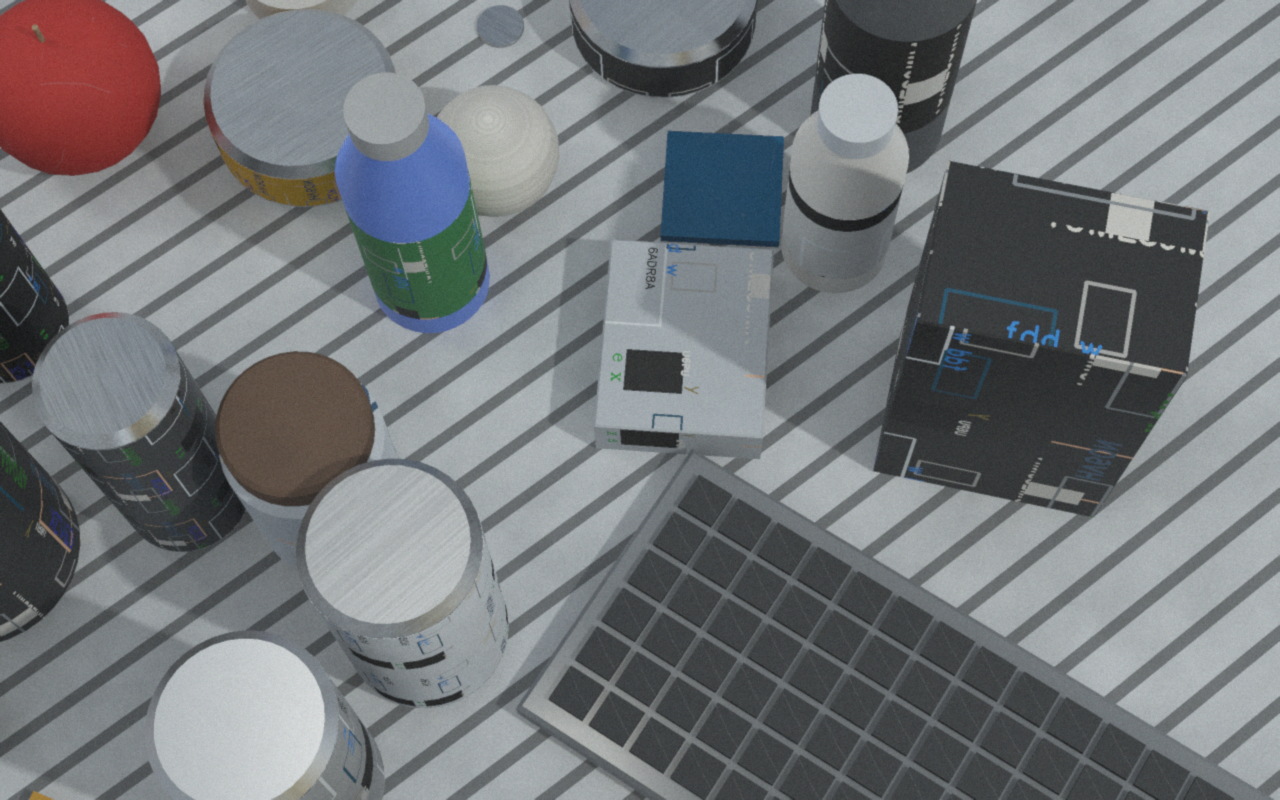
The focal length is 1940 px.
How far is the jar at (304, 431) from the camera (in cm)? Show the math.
Real span ≈ 6.3 cm
Edges: (241, 501), (354, 377)
Apparent span = √((354 − 241)² + (501 − 377)²) = 168 px
Depth = focal length × real span ÷ apparent span = 1940 × 6.3 ÷ 168 = 72.8 cm
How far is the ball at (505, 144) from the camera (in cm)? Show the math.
Real span ≈ 5.4 cm
Edges: (481, 86), (531, 205)
Apparent span = √((531 − 481)² + (205 − 86)²) = 129 px
Depth = focal length × real span ÷ apparent span = 1940 × 5.4 ÷ 129 = 81.2 cm
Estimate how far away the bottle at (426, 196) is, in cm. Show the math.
Real span ≈ 4.9 cm
Edges: (350, 222), (470, 182)
Apparent span = √((470 − 350)² + (222 − 182)²) = 126 px
Depth = focal length × real span ÷ apparent span = 1940 × 4.9 ÷ 126 = 75.4 cm
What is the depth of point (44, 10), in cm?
82.1
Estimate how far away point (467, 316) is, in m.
0.840
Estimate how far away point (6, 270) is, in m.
0.766
